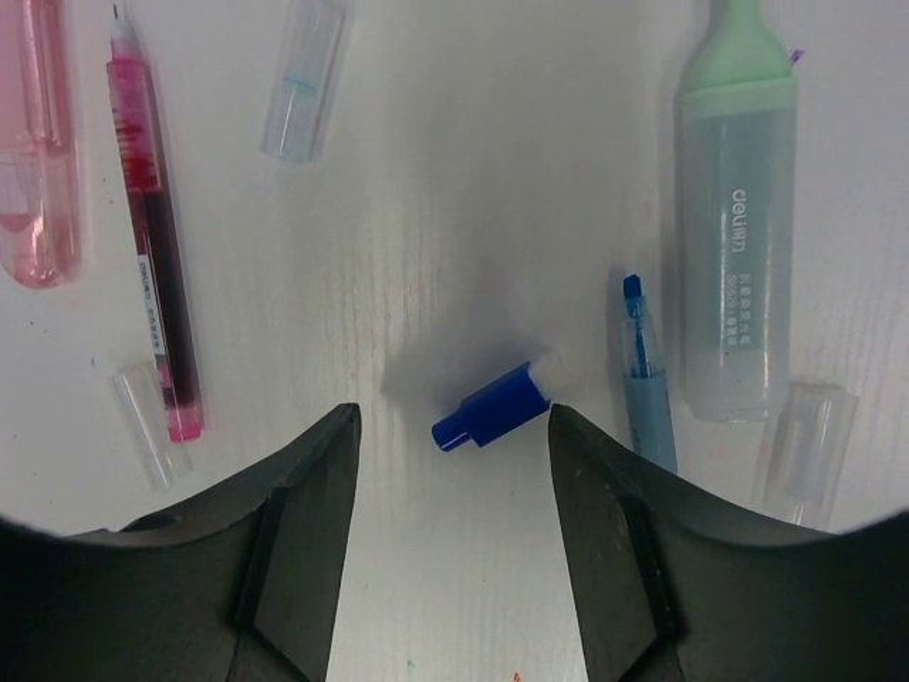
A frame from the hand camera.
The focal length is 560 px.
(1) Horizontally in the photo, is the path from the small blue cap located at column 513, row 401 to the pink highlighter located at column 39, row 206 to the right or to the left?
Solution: left
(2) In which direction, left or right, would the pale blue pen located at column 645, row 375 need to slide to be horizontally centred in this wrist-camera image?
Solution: left
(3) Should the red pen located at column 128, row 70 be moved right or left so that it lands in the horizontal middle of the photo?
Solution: right
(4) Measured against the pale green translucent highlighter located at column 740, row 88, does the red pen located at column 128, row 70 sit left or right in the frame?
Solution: left
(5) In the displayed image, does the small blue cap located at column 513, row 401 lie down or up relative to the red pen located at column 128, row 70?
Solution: down
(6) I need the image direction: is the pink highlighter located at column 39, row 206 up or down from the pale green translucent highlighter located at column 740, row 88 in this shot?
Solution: down
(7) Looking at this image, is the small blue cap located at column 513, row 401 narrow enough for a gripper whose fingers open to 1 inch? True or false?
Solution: true
